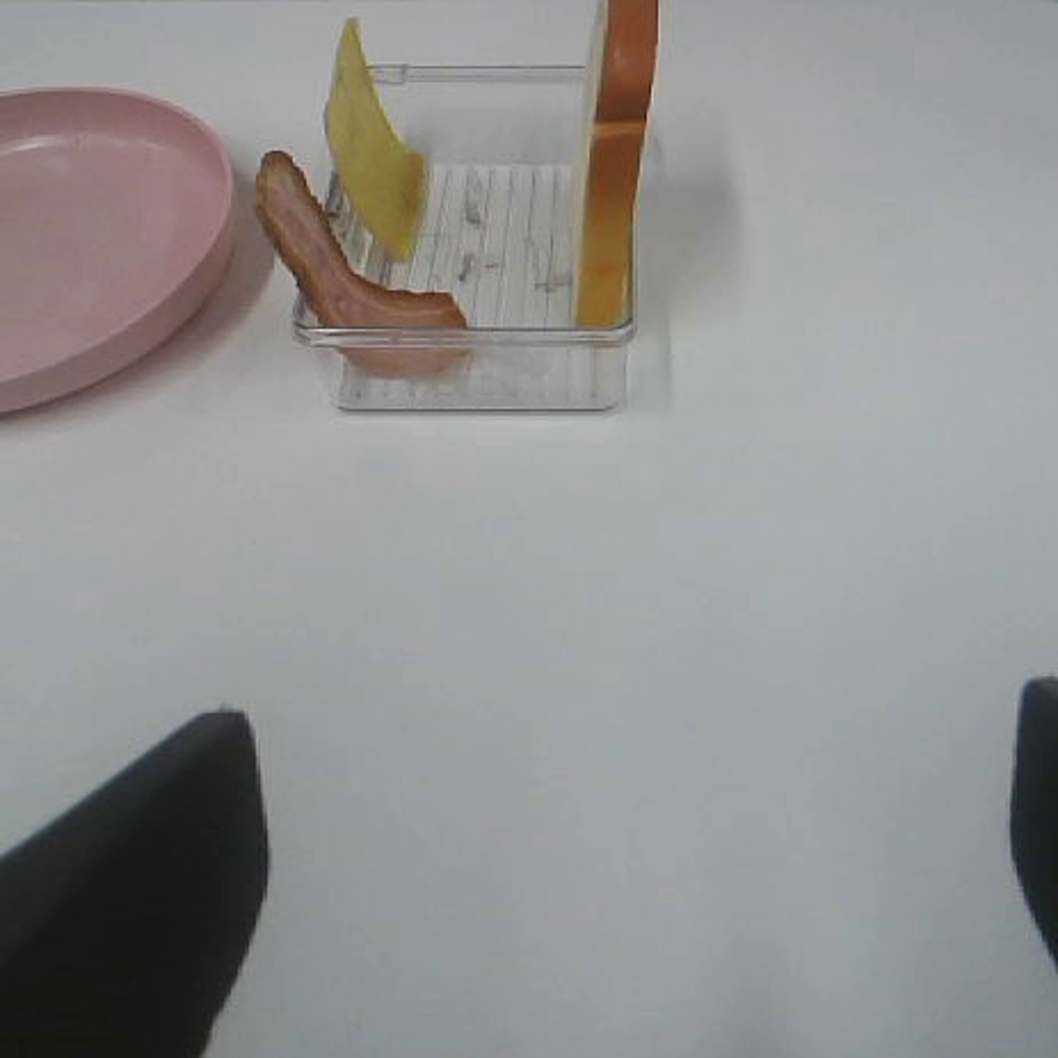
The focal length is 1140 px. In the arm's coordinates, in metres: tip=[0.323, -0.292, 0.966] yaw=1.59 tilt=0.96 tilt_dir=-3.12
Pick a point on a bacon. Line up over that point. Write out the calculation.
Bacon: at (339, 295)
Going straight down, the gripper lands: below the picture
Error right in the picture ≈ -0.106 m
Error up in the picture ≈ 0.271 m
Picture right, in the arm's axes = (cos(yaw), sin(yaw)) = (cos(1.59), sin(1.59)) = (-0.019, 1.000)
Picture up, in the arm's axes = (-sin(yaw), cos(yaw)) = (-1.000, -0.019)
Move = error right × picture right + error up × picture up = -0.106 × (-0.019, 1.000) + 0.271 × (-1.000, -0.019) = (-0.269, -0.111) m
Goal = tip + move = (0.323, -0.292) + (-0.269, -0.111) = (0.054, -0.403) m
Distance to move = √((-0.269)² + (-0.111)²) = 0.291 m
Lined up already (within 0.02 m)? 0.291 ≥ 0.02, so no
